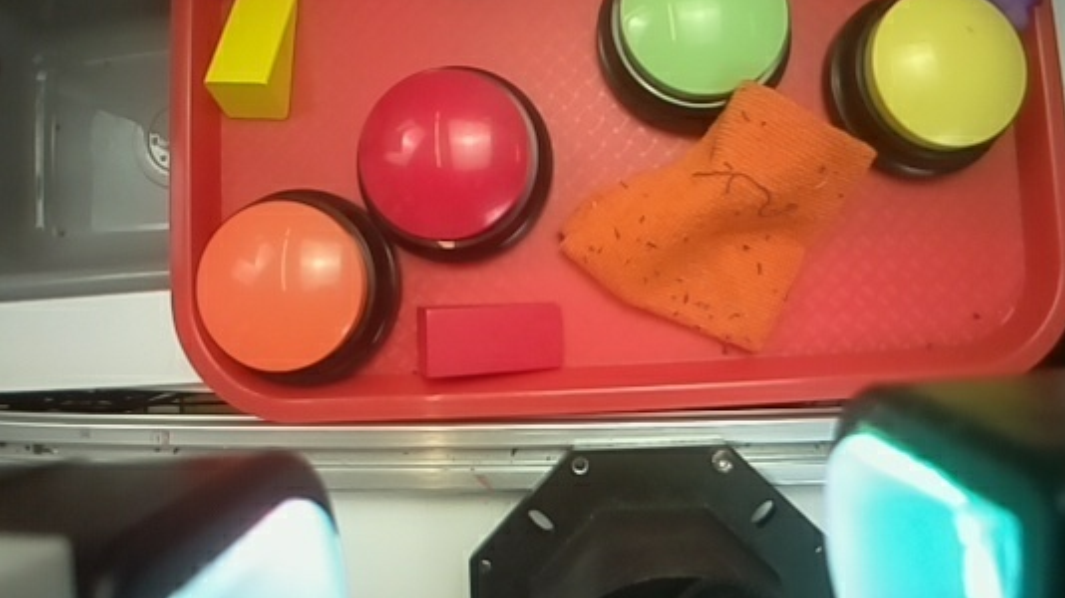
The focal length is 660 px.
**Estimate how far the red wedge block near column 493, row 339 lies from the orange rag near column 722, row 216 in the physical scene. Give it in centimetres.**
Roughly 11.2 cm

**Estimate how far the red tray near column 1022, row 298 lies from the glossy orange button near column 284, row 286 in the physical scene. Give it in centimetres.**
Roughly 32.9 cm

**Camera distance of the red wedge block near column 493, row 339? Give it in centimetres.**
Roughly 28.9 cm

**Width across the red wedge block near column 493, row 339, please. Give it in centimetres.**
Roughly 3.1 cm

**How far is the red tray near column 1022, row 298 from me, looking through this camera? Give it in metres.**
Roughly 0.298 m

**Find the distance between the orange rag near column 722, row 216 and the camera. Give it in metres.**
Roughly 0.268 m

